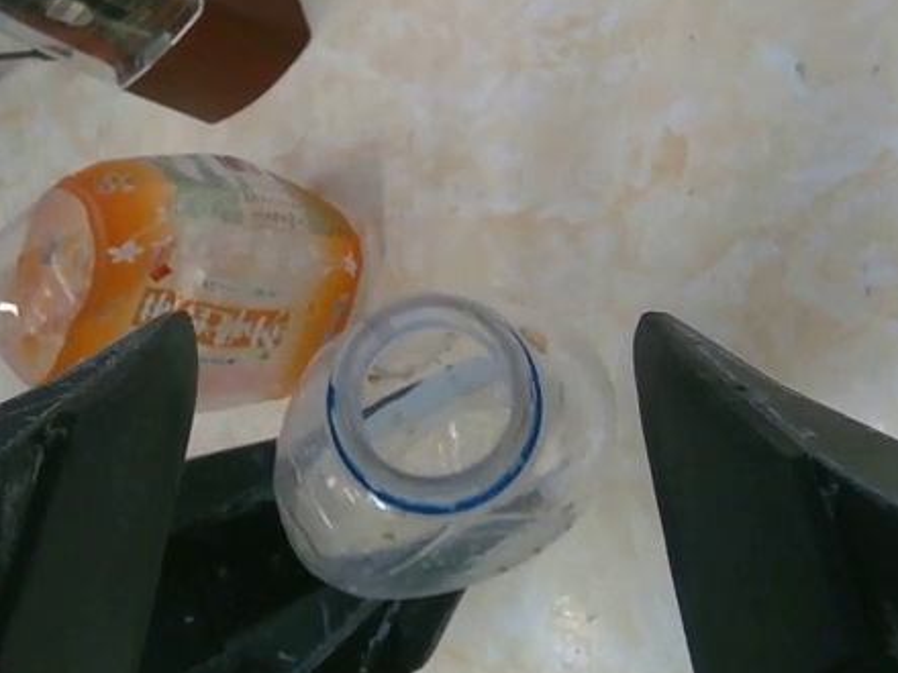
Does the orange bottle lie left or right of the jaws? left
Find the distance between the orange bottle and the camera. 34.8 cm
